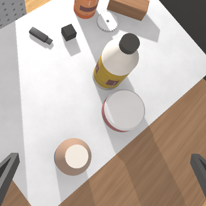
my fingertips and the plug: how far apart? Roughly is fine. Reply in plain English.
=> The gap is 43 cm.
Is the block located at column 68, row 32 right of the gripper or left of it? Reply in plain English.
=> Left, judging by the image.
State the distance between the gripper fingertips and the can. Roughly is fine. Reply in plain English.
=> Close to 35 cm.
